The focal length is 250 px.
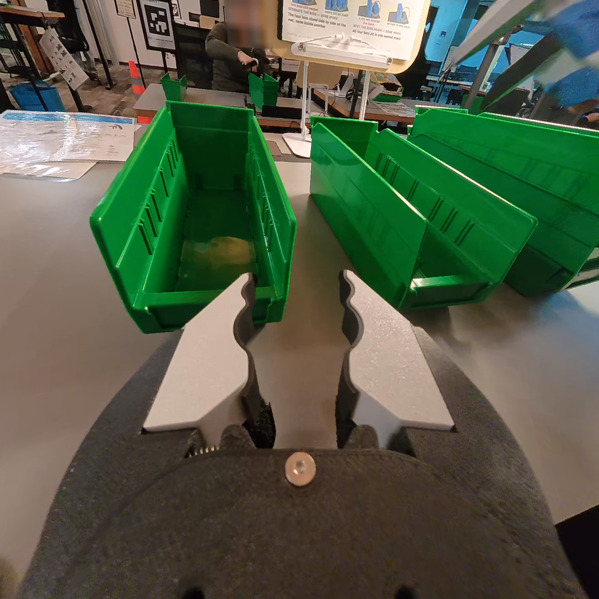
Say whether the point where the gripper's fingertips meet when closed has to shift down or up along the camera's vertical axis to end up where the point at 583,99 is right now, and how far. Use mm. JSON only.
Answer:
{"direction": "up", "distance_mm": 142}

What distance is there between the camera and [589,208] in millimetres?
221

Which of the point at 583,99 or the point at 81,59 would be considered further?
the point at 81,59

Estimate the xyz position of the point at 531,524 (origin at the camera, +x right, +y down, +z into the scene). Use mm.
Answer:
(43, 41, 46)

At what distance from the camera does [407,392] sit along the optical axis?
0.07m

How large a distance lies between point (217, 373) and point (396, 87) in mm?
2641

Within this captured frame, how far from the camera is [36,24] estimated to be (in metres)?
2.52

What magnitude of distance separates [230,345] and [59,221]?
0.33 m

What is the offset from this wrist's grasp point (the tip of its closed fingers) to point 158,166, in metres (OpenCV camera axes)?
(-0.130, -0.106, 0.078)

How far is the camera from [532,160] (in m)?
0.25

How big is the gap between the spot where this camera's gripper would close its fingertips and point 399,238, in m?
0.10

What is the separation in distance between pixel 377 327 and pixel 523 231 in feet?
0.63

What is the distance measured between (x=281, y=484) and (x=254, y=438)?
0.12 metres

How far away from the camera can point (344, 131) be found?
364 mm

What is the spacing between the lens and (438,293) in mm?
213

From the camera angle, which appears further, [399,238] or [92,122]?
[92,122]

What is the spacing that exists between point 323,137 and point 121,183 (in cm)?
25.1

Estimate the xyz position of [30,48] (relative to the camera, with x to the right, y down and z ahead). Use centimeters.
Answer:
(-394.9, -368.7, 369.2)

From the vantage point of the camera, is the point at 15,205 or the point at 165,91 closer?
the point at 15,205

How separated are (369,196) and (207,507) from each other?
0.24m

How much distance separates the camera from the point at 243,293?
0.369 feet

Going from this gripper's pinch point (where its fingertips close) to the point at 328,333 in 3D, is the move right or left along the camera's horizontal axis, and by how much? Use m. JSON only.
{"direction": "right", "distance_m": 0.026}

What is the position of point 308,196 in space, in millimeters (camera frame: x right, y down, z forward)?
(15, -167, 407)

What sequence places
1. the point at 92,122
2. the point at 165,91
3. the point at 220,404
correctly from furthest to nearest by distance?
the point at 165,91 > the point at 92,122 > the point at 220,404

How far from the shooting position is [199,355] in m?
0.08

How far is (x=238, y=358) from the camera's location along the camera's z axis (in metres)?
0.08

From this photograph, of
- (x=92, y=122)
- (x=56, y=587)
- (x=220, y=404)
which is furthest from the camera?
(x=92, y=122)
